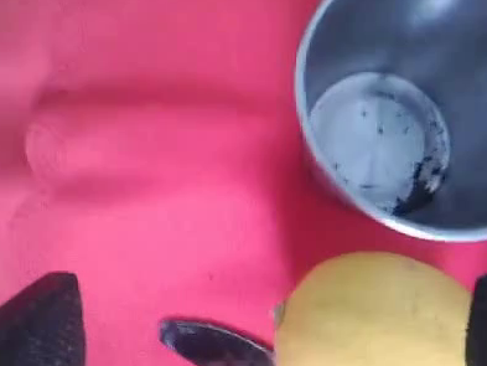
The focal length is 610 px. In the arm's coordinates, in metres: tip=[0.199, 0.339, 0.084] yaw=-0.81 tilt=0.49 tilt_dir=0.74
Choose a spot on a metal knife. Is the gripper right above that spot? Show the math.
Metal knife: at (221, 351)
Where the gripper would land: (269, 279)
Offset right in the image ≈ -0.016 m
Offset up in the image ≈ -0.024 m
Image right, in the arm's axes = (cos(yaw), sin(yaw)) = (cos(-0.81), sin(-0.81)) = (0.689, -0.724)
Image up, in the arm's axes = (-sin(yaw), cos(yaw)) = (0.724, 0.689)
Move = offset right × image right + offset up × image up = -0.016 × (0.689, -0.724) + (-0.024) × (0.724, 0.689) = (-0.028, -0.005) m
Goal = tip + move = (0.199, 0.339) + (-0.028, -0.005) = (0.171, 0.334) m
Distance to move = √((-0.028)² + (-0.005)²) = 0.028 m
Lined up (within 0.02 m)? 0.028 ≥ 0.02, so no
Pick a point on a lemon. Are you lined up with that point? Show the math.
Lemon: at (376, 351)
Where the gripper would land: (269, 279)
Offset right in the image ≈ 0.027 m
Offset up in the image ≈ -0.015 m
Image right, in the arm's axes = (cos(yaw), sin(yaw)) = (cos(-0.81), sin(-0.81)) = (0.689, -0.724)
Image up, in the arm's axes = (-sin(yaw), cos(yaw)) = (0.724, 0.689)
Move = offset right × image right + offset up × image up = 0.027 × (0.689, -0.724) + (-0.015) × (0.724, 0.689) = (0.008, -0.030) m
Goal = tip + move = (0.199, 0.339) + (0.008, -0.030) = (0.207, 0.309) m
Distance to move = √(0.008² + (-0.030)²) = 0.031 m
Lined up (within 0.02 m)? 0.031 ≥ 0.02, so no
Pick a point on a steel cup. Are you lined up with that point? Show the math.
Steel cup: at (450, 84)
Where the gripper would land: (269, 279)
Offset right in the image ≈ 0.063 m
Offset up in the image ≈ 0.069 m
Image right, in the arm's axes = (cos(yaw), sin(yaw)) = (cos(-0.81), sin(-0.81)) = (0.689, -0.724)
Image up, in the arm's axes = (-sin(yaw), cos(yaw)) = (0.724, 0.689)
Move = offset right × image right + offset up × image up = 0.063 × (0.689, -0.724) + 0.069 × (0.724, 0.689) = (0.093, 0.002) m
Goal = tip + move = (0.199, 0.339) + (0.093, 0.002) = (0.292, 0.341) m
Distance to move = √(0.093² + 0.002²) = 0.093 m
Lined up (within 0.02 m)? 0.093 ≥ 0.02, so no
